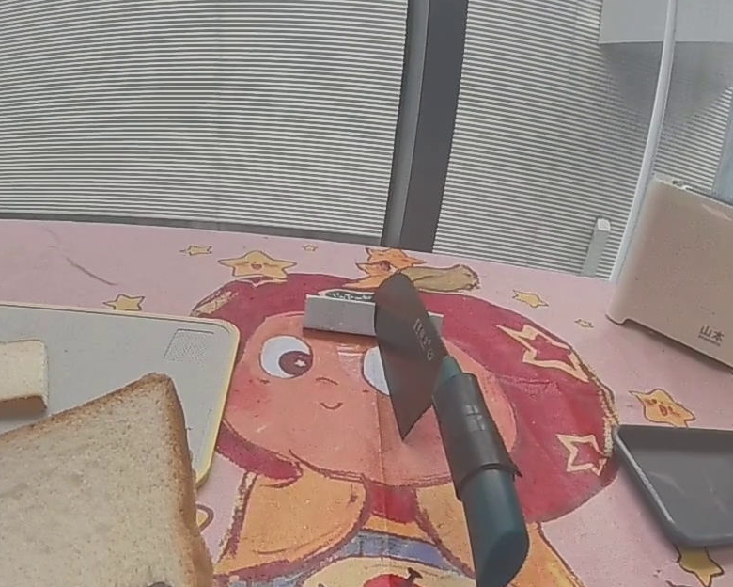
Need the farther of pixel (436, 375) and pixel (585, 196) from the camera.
pixel (585, 196)
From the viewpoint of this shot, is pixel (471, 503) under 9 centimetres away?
No.
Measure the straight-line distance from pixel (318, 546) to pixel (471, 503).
I'd say 7.3 centimetres.
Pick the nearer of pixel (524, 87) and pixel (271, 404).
That's pixel (271, 404).
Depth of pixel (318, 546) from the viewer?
Roughly 21.5 centimetres from the viewpoint.
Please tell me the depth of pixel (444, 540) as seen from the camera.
That's 23.7 centimetres.
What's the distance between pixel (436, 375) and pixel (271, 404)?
Estimated: 10.6 centimetres.
